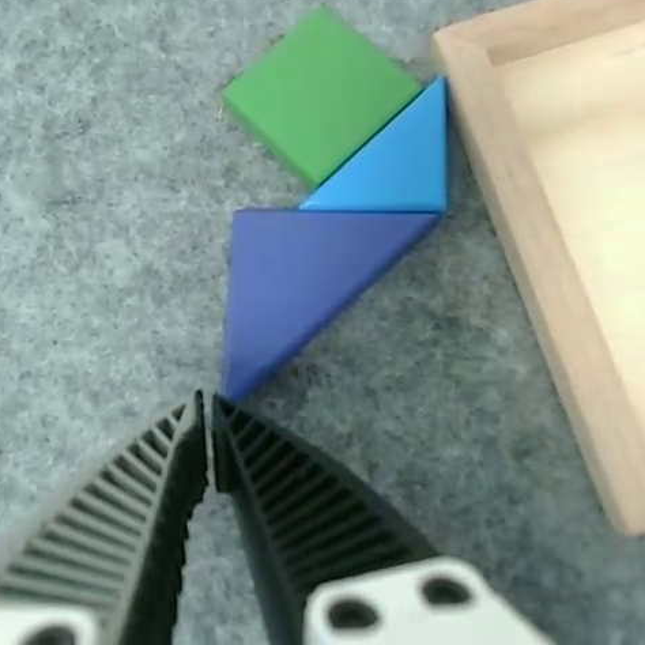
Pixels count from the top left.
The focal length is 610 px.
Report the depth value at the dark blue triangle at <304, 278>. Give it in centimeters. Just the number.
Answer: 13.9
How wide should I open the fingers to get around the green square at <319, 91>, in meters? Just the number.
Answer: 0.036
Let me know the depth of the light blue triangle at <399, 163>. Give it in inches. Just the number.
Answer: 5.6
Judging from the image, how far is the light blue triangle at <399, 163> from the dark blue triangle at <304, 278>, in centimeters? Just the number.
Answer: 3.5
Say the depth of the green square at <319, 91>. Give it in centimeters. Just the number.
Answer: 14.9
